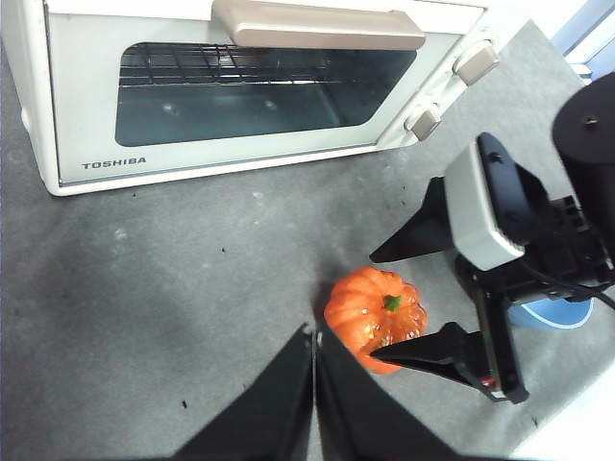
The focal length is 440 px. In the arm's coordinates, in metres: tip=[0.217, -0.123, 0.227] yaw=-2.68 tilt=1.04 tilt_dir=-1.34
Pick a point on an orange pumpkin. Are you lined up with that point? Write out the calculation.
Orange pumpkin: at (375, 311)
Spot straight below the gripper: (202, 449)
Error right in the picture ≈ 0.109 m
Error up in the picture ≈ 0.091 m
Picture right, in the arm's axes = (cos(yaw), sin(yaw)) = (cos(-2.68), sin(-2.68)) = (-0.895, -0.445)
Picture up, in the arm's axes = (-sin(yaw), cos(yaw)) = (0.445, -0.895)
Move = error right × picture right + error up × picture up = 0.109 × (-0.895, -0.445) + 0.091 × (0.445, -0.895) = (-0.057, -0.130) m
Target = tip + move = (0.217, -0.123) + (-0.057, -0.130) = (0.160, -0.253) m
Distance to move = √((-0.057)² + (-0.130)²) = 0.142 m
Lined up (within 0.02 m)? 0.142 ≥ 0.02, so no
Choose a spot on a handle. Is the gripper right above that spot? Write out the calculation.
Handle: at (263, 24)
Spot straight below the gripper: (202, 449)
Error right in the picture ≈ -0.025 m (measured in the arm's xy plane; from this camera angle, the point appears right of the landing spot)
Error up in the picture ≈ 0.158 m
Picture right, in the arm's axes = (cos(yaw), sin(yaw)) = (cos(-2.68), sin(-2.68)) = (-0.895, -0.445)
Picture up, in the arm's axes = (-sin(yaw), cos(yaw)) = (0.445, -0.895)
Move = error right × picture right + error up × picture up = -0.025 × (-0.895, -0.445) + 0.158 × (0.445, -0.895) = (0.093, -0.130) m
Target = tip + move = (0.217, -0.123) + (0.093, -0.130) = (0.310, -0.253) m
Distance to move = √(0.093² + (-0.130)²) = 0.160 m
Lined up (within 0.02 m)? 0.160 ≥ 0.02, so no
